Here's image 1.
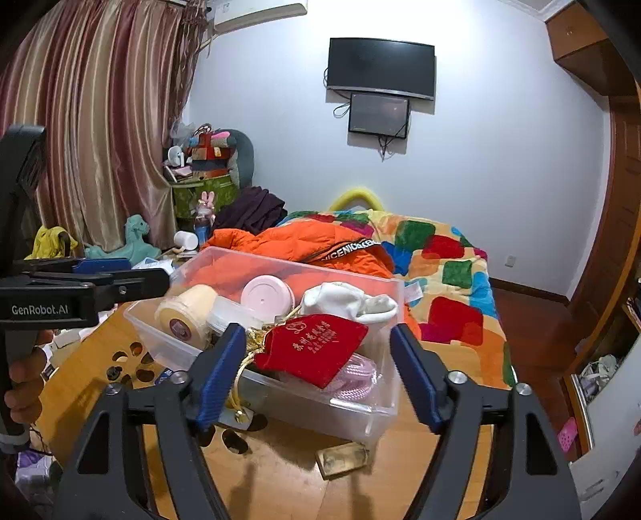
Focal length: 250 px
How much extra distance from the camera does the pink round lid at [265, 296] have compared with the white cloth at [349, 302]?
0.064 metres
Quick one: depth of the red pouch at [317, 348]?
0.152 metres
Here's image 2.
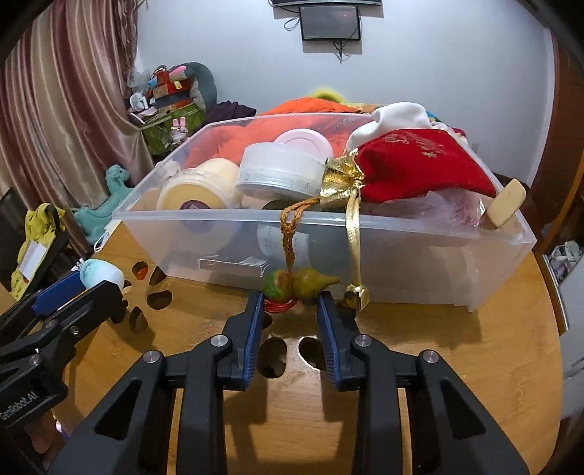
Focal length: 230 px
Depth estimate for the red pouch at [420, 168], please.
0.080 metres
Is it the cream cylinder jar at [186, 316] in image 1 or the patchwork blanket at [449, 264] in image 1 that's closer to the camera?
the cream cylinder jar
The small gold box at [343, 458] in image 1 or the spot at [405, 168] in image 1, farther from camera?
the spot at [405, 168] in image 1
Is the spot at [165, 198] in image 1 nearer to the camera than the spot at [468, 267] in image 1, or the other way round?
the spot at [468, 267] in image 1
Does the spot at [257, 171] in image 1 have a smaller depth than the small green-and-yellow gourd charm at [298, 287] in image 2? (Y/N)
N
